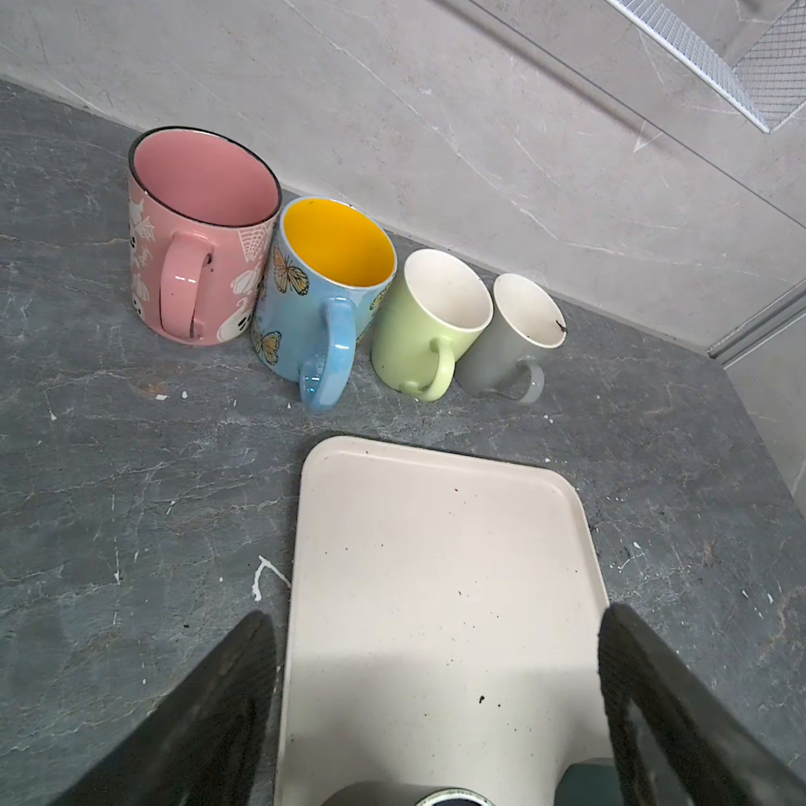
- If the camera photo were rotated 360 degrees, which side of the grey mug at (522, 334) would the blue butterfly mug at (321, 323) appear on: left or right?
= left
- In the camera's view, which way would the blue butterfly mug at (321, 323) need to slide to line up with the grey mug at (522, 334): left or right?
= right
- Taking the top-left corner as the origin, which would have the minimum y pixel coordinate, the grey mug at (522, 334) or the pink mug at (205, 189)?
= the pink mug
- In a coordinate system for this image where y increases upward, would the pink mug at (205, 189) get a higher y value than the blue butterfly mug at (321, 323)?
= yes
